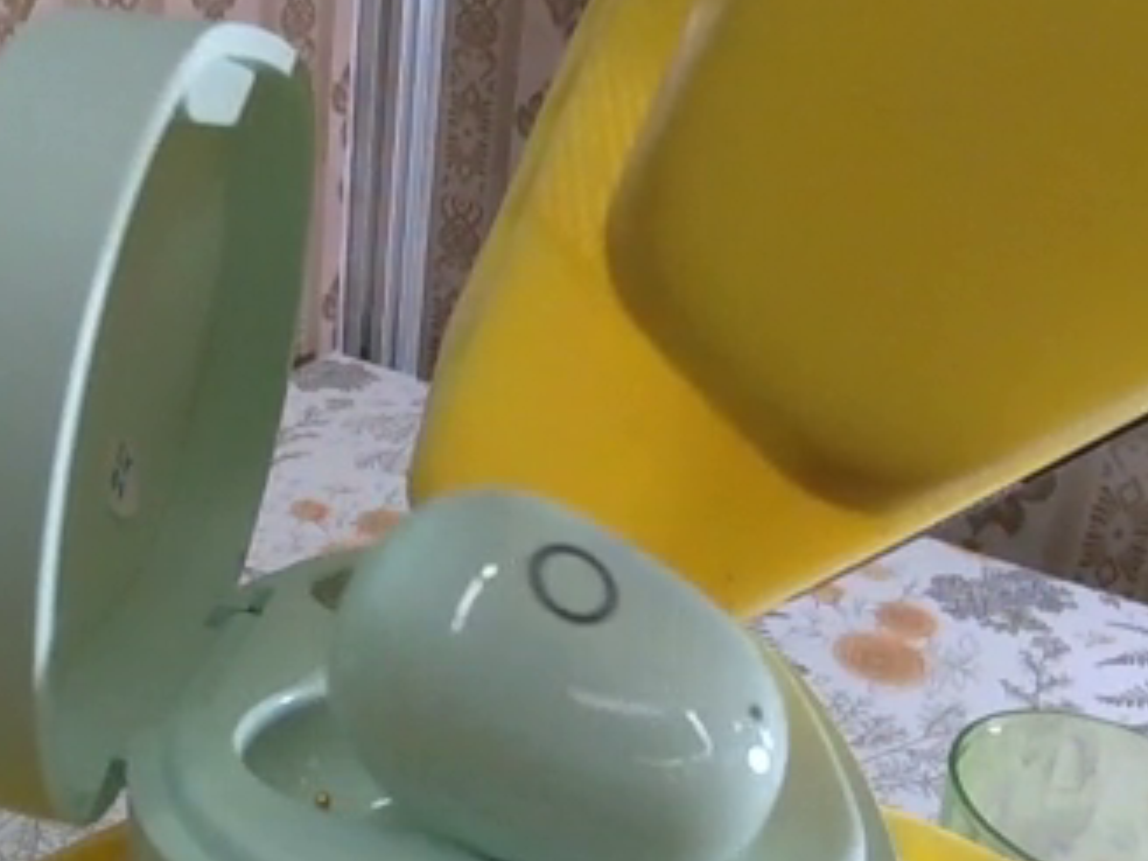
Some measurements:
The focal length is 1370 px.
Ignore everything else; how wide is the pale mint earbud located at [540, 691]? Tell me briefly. The pale mint earbud located at [540, 691] is roughly 20 mm across.
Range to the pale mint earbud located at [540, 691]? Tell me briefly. The camera is separated from the pale mint earbud located at [540, 691] by 55 mm.
